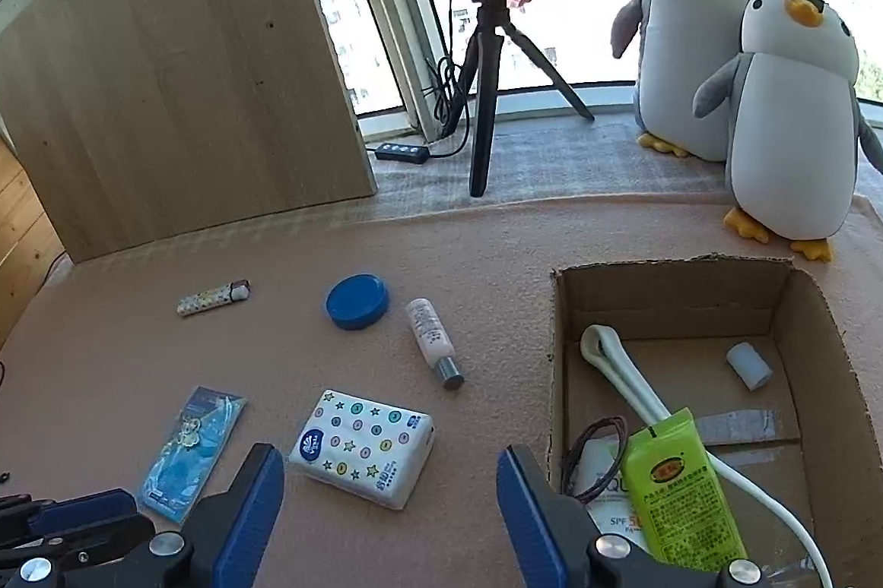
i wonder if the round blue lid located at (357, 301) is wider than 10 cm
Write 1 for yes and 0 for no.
0

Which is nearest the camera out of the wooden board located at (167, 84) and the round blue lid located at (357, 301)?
the round blue lid

